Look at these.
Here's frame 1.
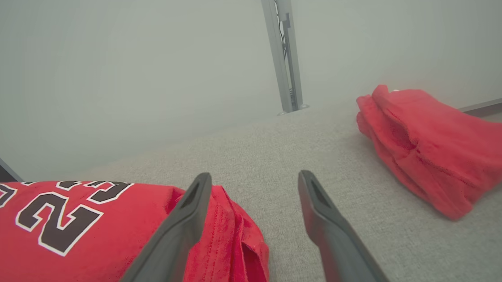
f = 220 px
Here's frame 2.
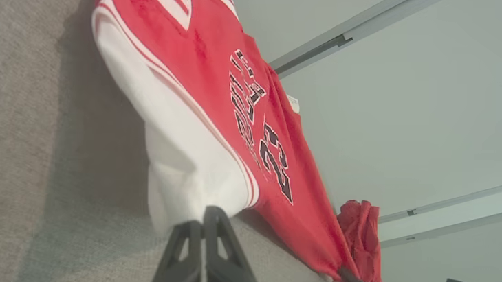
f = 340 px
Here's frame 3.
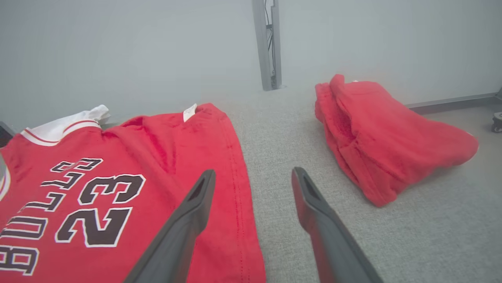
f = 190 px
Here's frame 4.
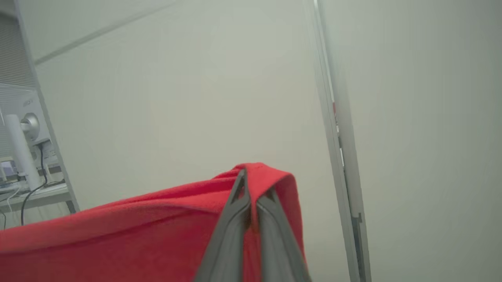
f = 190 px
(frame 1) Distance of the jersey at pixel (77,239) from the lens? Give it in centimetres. 17.1 centimeters
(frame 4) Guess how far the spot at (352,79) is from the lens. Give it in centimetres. 50.4 centimeters
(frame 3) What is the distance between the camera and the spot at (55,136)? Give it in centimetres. 32.7 centimeters
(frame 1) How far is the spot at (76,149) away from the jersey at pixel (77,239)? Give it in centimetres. 69.8 centimeters
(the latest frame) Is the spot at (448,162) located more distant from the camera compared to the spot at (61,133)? no
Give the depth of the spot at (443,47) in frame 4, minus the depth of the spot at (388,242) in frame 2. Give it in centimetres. -100.5 centimeters
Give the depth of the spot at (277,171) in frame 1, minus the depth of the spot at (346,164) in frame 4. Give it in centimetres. -27.8 centimeters
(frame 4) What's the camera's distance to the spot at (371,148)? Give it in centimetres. 52.4 centimeters
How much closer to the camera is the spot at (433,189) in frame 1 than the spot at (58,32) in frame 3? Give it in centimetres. 33.0 centimeters
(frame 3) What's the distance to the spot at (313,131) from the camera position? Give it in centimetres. 26.4 centimeters
